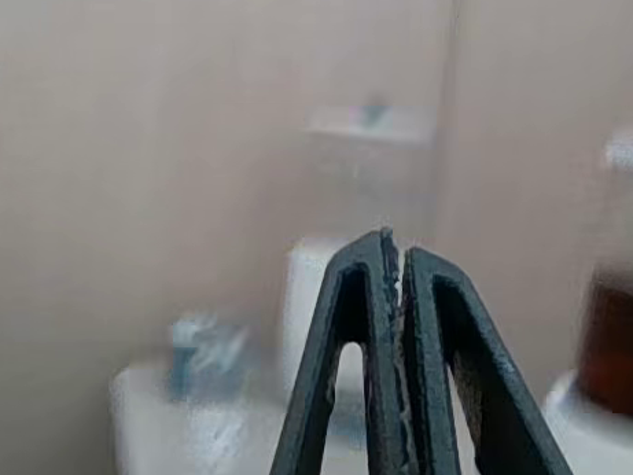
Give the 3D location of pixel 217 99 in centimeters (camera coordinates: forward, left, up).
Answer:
(154.3, 16.9, 23.3)

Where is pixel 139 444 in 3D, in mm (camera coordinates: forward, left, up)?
(1162, 234, -272)

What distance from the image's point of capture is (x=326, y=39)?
1.58 metres

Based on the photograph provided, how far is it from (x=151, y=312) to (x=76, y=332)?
0.442ft

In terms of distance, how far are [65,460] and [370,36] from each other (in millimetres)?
929

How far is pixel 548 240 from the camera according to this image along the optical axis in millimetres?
1791

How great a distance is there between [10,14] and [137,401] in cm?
63.4

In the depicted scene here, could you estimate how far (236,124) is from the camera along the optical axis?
1.56 meters

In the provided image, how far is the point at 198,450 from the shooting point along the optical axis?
3.489ft

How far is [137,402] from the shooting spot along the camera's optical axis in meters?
1.32

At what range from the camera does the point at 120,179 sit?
4.985ft

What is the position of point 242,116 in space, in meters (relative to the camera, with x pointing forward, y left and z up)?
(1.563, 0.129, 0.208)

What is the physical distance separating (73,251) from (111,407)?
291mm

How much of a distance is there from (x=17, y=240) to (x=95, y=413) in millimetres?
339

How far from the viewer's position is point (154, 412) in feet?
4.24

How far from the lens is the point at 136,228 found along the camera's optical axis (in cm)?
154.4

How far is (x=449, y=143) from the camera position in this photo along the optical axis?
168.4 cm
